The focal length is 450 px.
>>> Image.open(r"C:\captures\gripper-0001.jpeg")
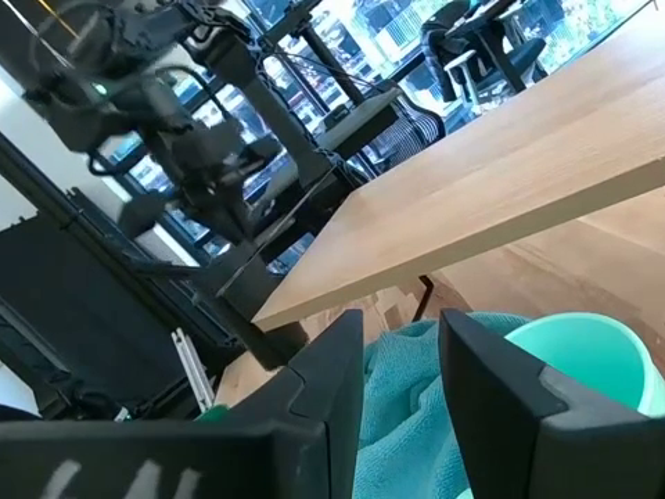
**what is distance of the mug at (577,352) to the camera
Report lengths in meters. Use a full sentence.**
The distance from the camera to the mug at (577,352) is 0.22 m.

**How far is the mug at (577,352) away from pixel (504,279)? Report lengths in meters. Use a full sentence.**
Going straight from the mug at (577,352) to pixel (504,279) covers 0.24 m.

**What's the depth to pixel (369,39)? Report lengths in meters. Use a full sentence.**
Pixel (369,39) has a depth from the camera of 3.39 m.

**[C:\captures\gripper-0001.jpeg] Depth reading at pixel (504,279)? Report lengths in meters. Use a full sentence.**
The distance between the camera and pixel (504,279) comes out to 0.45 m.

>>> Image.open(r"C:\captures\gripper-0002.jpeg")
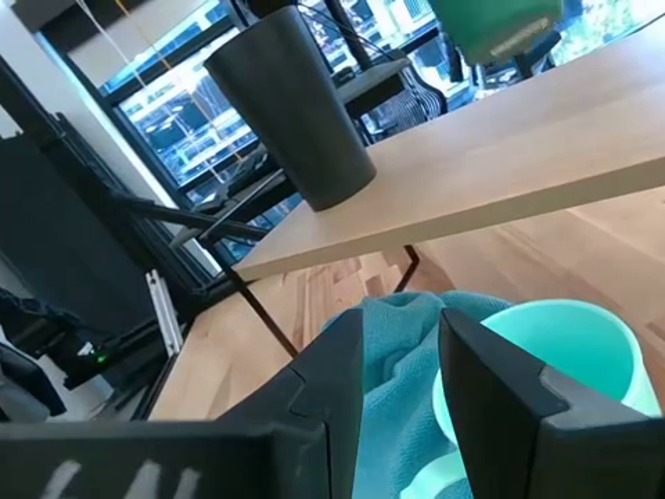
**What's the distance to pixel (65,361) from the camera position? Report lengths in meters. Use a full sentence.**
In camera coordinates, pixel (65,361) has a depth of 0.87 m.

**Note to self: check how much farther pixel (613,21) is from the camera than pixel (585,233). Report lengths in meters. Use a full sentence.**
How much farther pixel (613,21) is than pixel (585,233) from the camera: 2.64 m.

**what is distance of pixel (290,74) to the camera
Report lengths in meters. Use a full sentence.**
From the viewpoint of this photo, pixel (290,74) is 0.30 m away.

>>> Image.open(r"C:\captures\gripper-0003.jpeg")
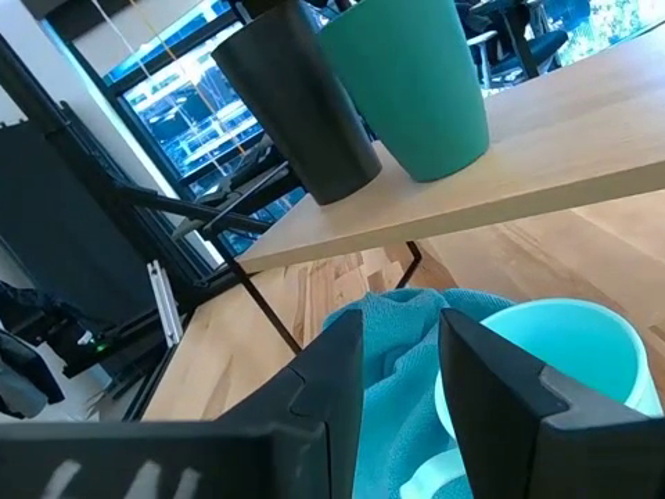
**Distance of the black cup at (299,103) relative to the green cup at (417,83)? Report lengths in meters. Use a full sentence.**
The Euclidean distance from the green cup at (417,83) to the black cup at (299,103) measures 0.10 m.

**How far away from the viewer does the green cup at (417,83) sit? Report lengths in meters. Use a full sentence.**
Looking through the camera, the green cup at (417,83) is about 0.24 m away.

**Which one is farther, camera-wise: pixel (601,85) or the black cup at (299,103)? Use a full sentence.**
Of pixel (601,85) and the black cup at (299,103), the camera is farther from the black cup at (299,103).

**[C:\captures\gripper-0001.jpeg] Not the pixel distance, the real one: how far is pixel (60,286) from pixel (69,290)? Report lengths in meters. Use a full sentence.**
The distance of pixel (60,286) from pixel (69,290) is about 0.06 m.

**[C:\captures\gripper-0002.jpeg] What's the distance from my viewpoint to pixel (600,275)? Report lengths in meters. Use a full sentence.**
The depth of pixel (600,275) is 0.35 m.

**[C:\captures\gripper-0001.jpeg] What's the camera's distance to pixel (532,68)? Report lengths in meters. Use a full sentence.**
The depth of pixel (532,68) is 3.24 m.

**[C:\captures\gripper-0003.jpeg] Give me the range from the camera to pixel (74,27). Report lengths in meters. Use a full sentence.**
Pixel (74,27) has a depth from the camera of 3.18 m.

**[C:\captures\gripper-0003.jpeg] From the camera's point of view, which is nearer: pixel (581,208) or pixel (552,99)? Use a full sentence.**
Of pixel (581,208) and pixel (552,99), the camera is closer to pixel (552,99).

